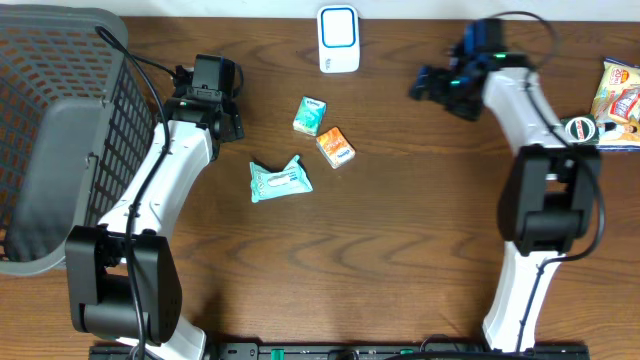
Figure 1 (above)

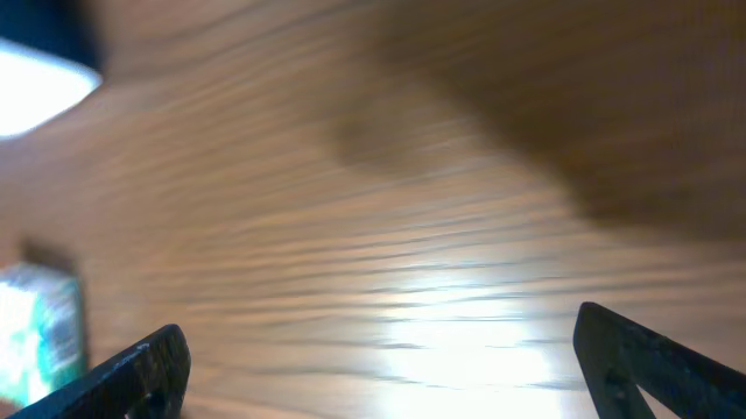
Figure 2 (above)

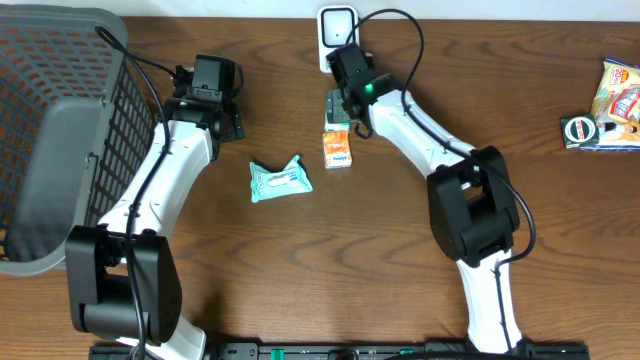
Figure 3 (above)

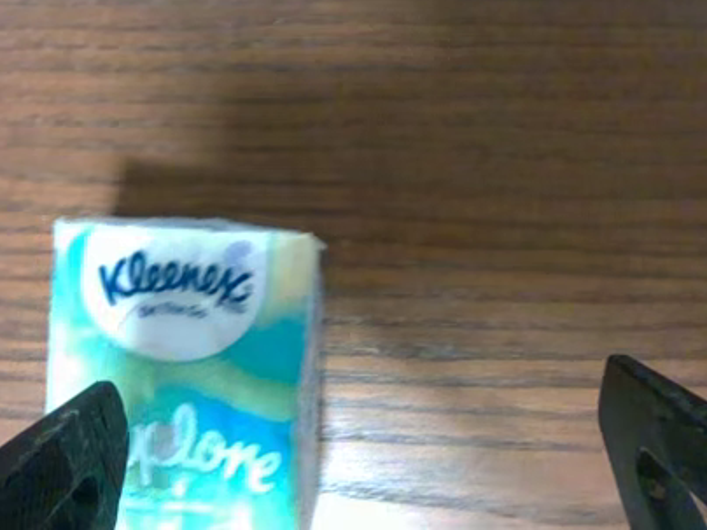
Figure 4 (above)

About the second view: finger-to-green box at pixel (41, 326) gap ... 0.210 m
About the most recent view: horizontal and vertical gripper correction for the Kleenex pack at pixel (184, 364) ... 0.028 m to the left; 0.005 m up
